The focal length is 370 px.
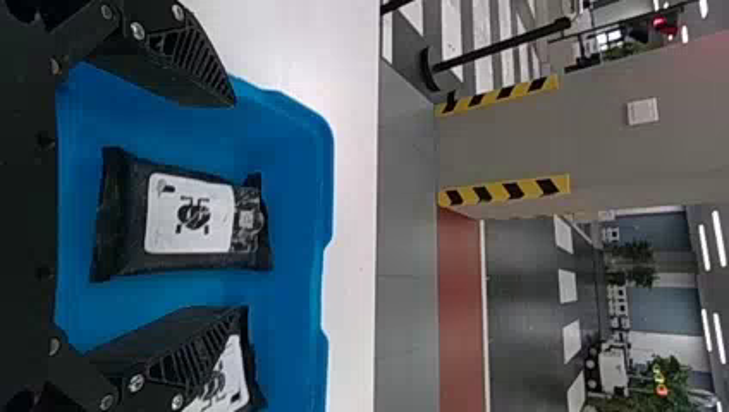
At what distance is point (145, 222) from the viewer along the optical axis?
0.832 feet

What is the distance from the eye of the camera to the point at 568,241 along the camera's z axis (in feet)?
23.53

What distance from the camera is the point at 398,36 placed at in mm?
2308

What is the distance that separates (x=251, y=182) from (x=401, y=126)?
1.94 m

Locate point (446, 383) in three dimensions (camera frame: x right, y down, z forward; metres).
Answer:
(0.510, 1.211, 2.503)

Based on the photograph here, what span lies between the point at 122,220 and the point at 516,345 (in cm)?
419.7

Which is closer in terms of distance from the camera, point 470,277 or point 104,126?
point 104,126

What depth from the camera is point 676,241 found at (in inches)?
416.54

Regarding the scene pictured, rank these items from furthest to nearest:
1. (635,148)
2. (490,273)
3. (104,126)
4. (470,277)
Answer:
(490,273) → (470,277) → (635,148) → (104,126)

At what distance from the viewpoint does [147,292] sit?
0.28 metres

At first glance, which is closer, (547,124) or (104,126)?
(104,126)

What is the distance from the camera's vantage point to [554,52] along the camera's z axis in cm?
685.9

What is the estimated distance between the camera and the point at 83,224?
0.25 metres

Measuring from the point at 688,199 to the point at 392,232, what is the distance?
5.898ft

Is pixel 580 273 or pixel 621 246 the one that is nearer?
pixel 580 273

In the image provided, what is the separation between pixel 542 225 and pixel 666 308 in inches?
331.12

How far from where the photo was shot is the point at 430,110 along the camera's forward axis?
256.6cm

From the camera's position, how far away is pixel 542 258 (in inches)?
205.65

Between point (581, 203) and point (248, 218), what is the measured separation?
8.163 feet

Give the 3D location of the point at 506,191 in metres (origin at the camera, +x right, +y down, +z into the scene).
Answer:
(0.818, -0.078, 2.243)

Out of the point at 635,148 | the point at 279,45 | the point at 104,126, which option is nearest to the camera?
the point at 104,126

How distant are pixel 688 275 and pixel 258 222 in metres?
13.93

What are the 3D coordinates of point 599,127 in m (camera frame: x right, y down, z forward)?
(1.229, -0.412, 1.991)
